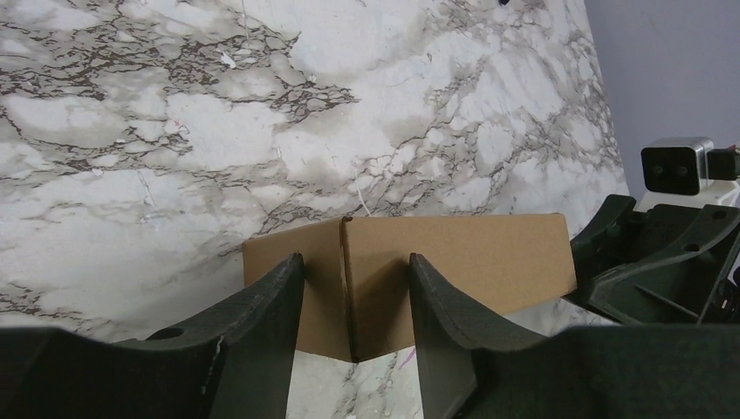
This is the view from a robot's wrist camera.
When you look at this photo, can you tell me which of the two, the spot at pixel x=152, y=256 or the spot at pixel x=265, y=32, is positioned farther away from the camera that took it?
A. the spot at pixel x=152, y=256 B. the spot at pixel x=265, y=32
B
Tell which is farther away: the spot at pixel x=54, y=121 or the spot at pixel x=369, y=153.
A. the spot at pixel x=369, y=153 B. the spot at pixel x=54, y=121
A
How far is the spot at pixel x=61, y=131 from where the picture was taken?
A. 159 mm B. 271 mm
A
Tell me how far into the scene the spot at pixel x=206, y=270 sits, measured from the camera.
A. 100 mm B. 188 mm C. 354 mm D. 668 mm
B
